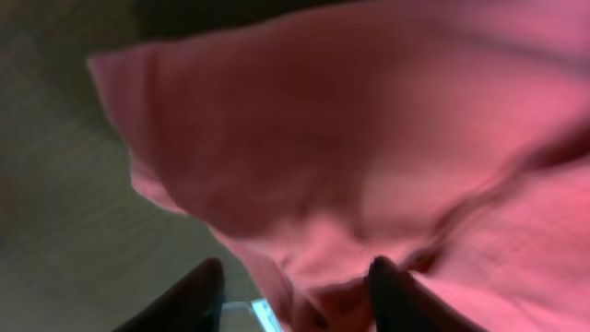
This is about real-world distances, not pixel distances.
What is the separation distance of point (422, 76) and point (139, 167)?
0.355ft

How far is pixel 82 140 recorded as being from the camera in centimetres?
12.2

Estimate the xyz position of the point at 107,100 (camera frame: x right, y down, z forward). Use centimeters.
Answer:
(-7.3, -2.5, 11.4)

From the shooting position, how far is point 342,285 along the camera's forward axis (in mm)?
118

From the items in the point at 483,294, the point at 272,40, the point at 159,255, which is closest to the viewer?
the point at 272,40

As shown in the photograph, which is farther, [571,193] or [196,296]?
[571,193]

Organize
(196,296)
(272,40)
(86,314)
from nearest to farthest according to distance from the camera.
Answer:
1. (196,296)
2. (272,40)
3. (86,314)

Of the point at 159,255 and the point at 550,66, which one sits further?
the point at 159,255

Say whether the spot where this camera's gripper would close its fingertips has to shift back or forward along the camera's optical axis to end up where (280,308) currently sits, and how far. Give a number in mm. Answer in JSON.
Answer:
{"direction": "forward", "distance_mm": 32}

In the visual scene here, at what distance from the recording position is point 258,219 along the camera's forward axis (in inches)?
4.31

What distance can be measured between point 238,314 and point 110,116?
0.11m

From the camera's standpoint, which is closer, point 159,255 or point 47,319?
point 159,255

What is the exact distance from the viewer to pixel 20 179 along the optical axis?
134 millimetres

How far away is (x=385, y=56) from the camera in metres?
0.09

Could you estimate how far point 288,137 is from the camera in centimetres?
10.1

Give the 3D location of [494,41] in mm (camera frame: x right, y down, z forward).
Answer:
(56, -35, 84)

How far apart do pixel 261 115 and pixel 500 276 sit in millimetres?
108

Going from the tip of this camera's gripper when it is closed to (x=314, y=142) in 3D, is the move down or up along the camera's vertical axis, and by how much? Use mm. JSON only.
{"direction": "up", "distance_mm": 42}

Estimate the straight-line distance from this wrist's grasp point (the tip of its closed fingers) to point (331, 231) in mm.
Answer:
22

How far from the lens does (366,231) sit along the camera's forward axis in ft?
0.36

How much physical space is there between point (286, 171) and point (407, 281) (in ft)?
0.17

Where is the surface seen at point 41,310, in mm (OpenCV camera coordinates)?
(-148, 84, 172)

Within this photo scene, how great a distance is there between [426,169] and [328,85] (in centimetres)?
4.3

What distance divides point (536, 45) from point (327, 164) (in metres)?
0.07

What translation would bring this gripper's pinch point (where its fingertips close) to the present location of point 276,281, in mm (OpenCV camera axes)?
(-8, 14, 29)

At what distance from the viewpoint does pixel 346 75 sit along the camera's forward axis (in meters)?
0.09

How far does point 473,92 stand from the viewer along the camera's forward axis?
0.09 meters
